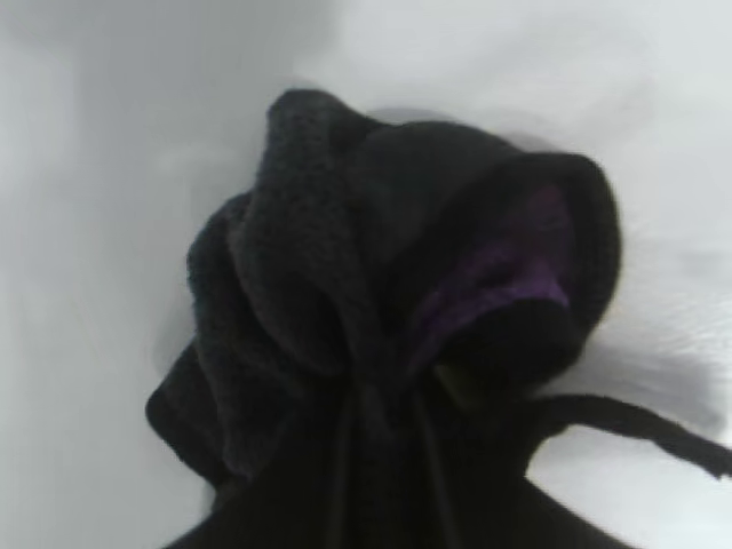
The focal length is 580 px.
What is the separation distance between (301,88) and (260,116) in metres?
0.011

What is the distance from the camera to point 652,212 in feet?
0.380

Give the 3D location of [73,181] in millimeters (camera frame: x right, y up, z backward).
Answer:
(-67, 18, -135)

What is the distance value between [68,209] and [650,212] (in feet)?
0.413

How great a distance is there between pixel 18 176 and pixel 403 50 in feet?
0.303

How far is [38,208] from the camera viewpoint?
0.137m

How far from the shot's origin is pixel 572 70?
0.116 m

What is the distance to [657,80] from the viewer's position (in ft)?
0.374

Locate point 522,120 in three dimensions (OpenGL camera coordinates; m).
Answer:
(0.031, 0.028, -0.118)

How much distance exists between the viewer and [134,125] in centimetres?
13.1

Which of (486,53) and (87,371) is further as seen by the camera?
(87,371)

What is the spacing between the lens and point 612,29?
114mm

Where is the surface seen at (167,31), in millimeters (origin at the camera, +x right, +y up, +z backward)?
(-44, 50, -127)

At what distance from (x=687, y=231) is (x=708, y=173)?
1.2 centimetres

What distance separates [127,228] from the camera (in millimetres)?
134

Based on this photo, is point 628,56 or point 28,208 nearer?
point 628,56

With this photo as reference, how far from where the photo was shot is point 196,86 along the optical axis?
0.420ft

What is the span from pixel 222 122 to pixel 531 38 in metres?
0.066

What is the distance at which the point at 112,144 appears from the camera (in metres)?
0.132
